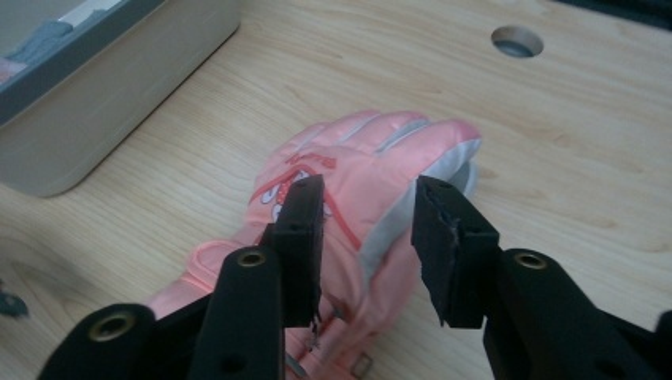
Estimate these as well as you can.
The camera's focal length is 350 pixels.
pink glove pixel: column 373, row 163
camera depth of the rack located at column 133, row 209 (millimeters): not found
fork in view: no
